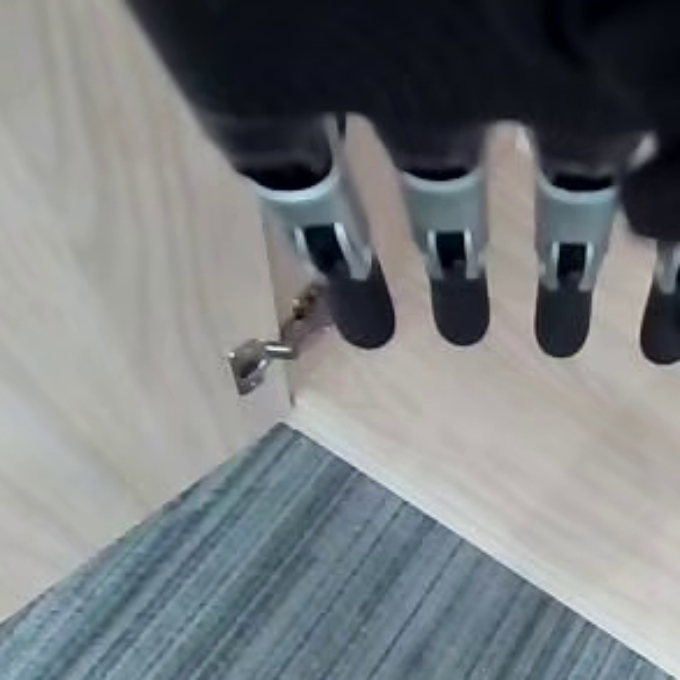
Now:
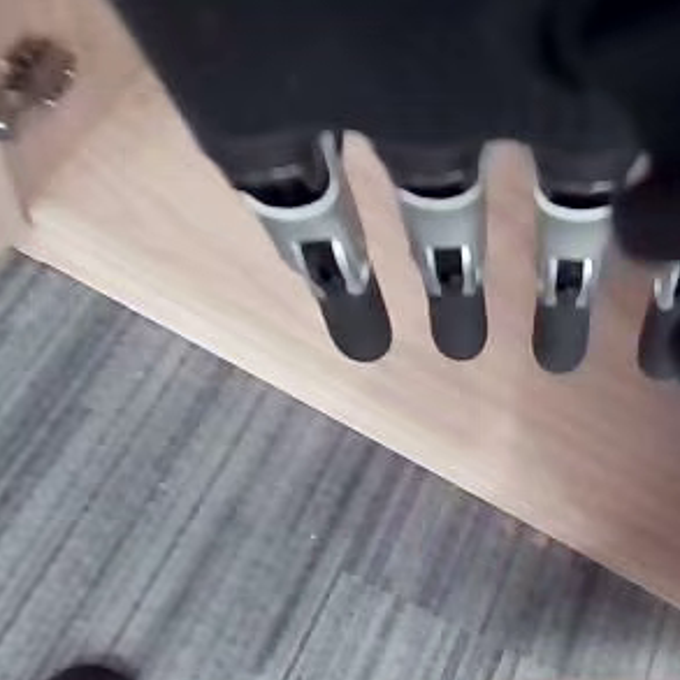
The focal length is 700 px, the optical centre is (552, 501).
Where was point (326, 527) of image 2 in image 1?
[496, 677]
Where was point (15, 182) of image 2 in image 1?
[288, 382]
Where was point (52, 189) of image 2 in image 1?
[314, 379]
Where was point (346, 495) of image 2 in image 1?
[518, 646]
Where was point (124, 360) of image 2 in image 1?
[348, 515]
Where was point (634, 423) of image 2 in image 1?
out of view
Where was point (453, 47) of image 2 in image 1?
on the gripper
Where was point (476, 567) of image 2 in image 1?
out of view
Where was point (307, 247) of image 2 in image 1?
on the gripper
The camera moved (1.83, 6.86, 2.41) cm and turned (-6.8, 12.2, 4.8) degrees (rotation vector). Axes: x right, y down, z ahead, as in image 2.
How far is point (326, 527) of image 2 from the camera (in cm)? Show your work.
Same point in image 1: (496, 677)
Lens distortion: small
With the camera's turn undone = (496, 677) rotated by (6.8, -12.2, -4.8) degrees = (356, 606)
Disparity in y = 606 - 527 = 79 px
Pixels from centre = 606 - 501 = 105 px
Depth = (focal length * move down - pixels from centre * move ahead) / disparity = (700 * 6.86 - 105 * 2.41) / 79 = (4802 - 253.05) / 79 = 4548.95 / 79 = 57.6 cm
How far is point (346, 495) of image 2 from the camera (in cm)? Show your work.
Same point in image 1: (518, 646)
Lens distortion: small
With the camera's turn undone = (518, 646) rotated by (6.8, -12.2, -4.8) degrees = (376, 573)
Disparity in y = 573 - 495 = 78 px
Pixels from centre = 573 - 501 = 72 px
Depth = (focal length * move down - pixels from centre * move ahead) / disparity = (700 * 6.86 - 72 * 2.41) / 78 = (4802 - 173.52) / 78 = 4628.48 / 78 = 59.3 cm
